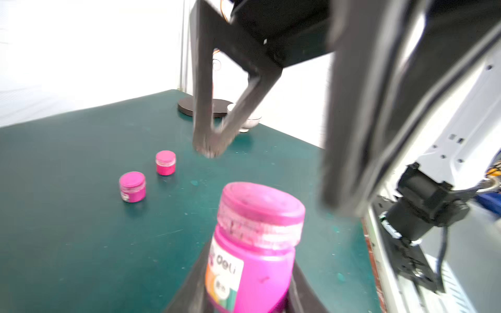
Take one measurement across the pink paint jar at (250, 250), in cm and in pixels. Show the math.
True size ~ 3.1 cm
Edge pixels: (211, 242), (293, 260)
Apparent size = sqrt((293 - 211)**2 + (260 - 242)**2) = 84 px
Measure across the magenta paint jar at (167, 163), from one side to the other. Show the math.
True size ~ 3.4 cm
Edge pixels: (156, 163), (175, 163)
Apparent size = 175 - 156 = 19 px
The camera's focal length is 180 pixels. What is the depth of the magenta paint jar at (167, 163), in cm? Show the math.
Depth = focal length * true size / apparent size = 180 * 3.4 / 19 = 32.2 cm
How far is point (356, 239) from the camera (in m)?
0.325
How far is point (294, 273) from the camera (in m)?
0.074
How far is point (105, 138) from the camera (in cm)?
37.9
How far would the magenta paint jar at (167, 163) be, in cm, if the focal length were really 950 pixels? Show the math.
Depth = focal length * true size / apparent size = 950 * 3.4 / 19 = 170.0 cm
